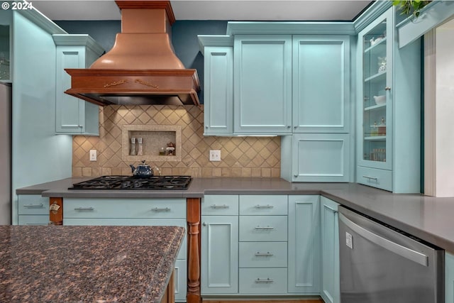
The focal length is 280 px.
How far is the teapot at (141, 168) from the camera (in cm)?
255.9
